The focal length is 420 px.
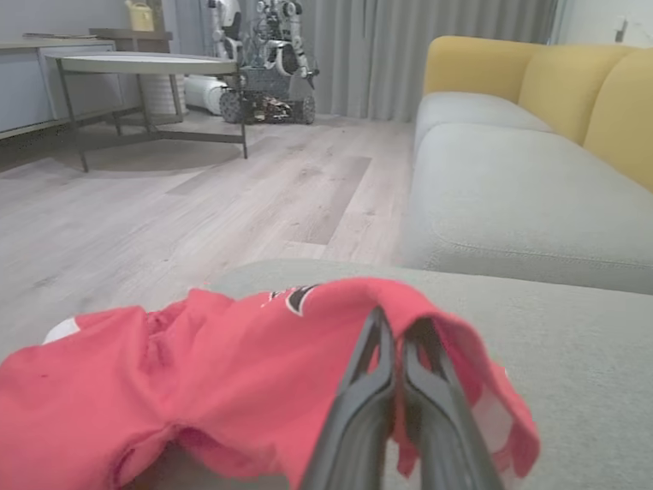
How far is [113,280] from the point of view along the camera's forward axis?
47.40 inches

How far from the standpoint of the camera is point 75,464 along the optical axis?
204mm

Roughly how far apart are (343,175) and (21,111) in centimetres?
145.9

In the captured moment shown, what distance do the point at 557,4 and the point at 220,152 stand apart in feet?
9.21

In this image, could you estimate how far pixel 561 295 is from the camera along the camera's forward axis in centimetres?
42.1

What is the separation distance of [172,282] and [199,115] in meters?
2.62

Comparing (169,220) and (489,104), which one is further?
(489,104)

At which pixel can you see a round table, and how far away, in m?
(139, 62), 1.944 m

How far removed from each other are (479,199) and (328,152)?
192.1cm

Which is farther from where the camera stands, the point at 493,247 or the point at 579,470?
the point at 493,247

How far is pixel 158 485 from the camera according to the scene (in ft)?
0.81

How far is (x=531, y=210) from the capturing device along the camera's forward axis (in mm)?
692

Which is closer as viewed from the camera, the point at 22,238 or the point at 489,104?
the point at 22,238

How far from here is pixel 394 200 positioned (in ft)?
5.99

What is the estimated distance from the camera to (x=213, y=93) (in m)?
3.39

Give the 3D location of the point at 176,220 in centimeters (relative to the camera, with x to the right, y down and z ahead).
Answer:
(-51.7, -8.2, 158.0)

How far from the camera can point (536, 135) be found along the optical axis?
135.5 centimetres

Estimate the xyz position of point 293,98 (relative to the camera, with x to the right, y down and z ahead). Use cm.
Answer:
(-23.3, -112.0, 340.2)

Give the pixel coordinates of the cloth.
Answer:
(190,384)
